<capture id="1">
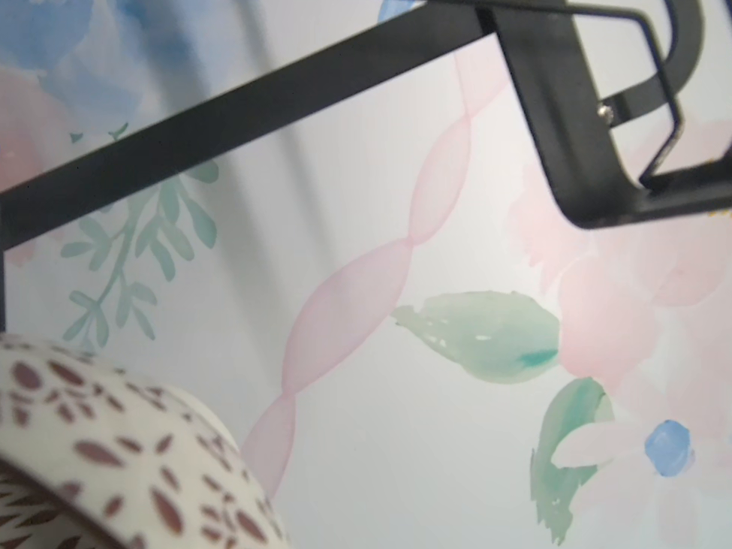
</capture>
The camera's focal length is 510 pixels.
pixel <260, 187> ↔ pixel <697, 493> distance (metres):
0.292
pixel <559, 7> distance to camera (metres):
0.131
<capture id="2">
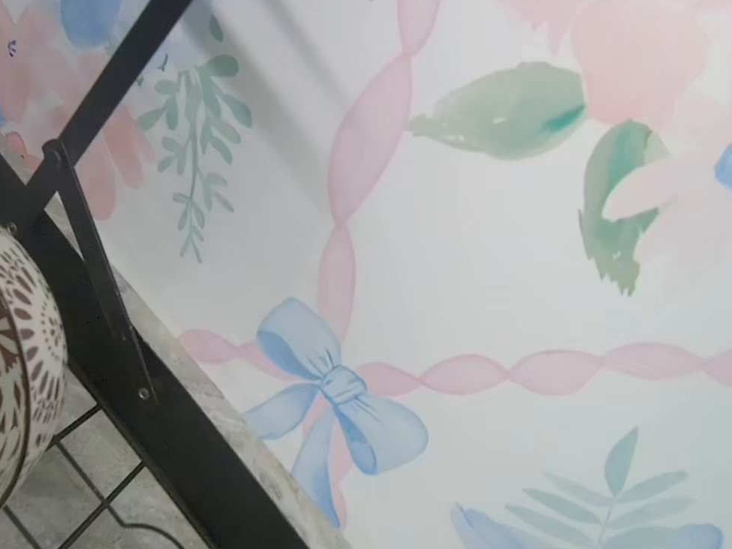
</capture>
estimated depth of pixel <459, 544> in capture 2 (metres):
0.374
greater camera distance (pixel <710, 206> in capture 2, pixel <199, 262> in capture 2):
pixel <199, 262> in capture 2
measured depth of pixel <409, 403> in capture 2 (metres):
0.352
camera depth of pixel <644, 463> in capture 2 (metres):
0.339
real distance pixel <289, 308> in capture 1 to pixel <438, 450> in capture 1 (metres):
0.108
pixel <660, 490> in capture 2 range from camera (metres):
0.342
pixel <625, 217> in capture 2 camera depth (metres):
0.305
